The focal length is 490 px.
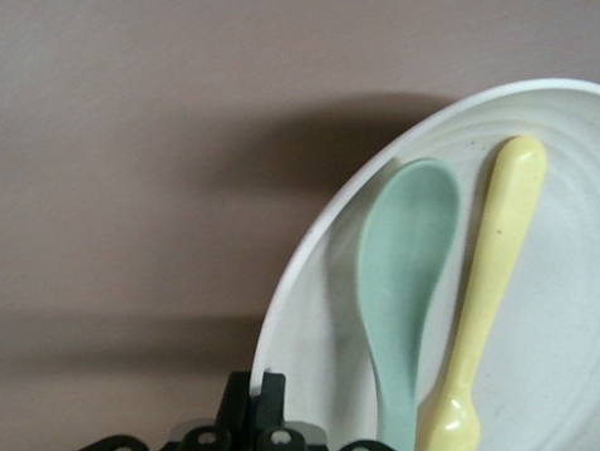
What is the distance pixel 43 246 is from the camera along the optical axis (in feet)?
0.613

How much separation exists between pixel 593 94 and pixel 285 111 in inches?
4.08

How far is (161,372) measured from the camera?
0.679 feet

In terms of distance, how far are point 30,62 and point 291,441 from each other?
15.6 cm

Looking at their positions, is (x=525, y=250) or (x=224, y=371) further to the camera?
(x=224, y=371)

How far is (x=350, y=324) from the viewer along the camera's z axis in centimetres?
16.9

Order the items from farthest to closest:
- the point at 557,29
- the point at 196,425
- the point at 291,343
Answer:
the point at 557,29 → the point at 291,343 → the point at 196,425

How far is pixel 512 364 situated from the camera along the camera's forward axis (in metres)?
0.204

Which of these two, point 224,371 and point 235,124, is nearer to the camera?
point 235,124

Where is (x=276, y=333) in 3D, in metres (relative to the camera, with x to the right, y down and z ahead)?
(-0.007, 0.034, 0.150)

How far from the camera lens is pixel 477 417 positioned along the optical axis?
197 millimetres

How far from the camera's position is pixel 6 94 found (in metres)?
0.173

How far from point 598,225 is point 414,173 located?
87 mm

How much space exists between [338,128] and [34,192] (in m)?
0.120

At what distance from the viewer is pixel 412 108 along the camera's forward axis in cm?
20.0

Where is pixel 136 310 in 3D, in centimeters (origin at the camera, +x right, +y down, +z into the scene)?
(-6.8, 3.5, 19.9)

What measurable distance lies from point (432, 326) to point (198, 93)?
0.126m

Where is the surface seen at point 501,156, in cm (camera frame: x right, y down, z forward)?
(6.9, -2.3, 16.8)

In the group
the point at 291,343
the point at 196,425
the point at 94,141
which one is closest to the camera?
the point at 196,425

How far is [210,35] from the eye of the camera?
7.10 inches

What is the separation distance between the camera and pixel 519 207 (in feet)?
0.563

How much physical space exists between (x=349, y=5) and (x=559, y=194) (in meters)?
0.105

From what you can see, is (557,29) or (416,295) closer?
(416,295)
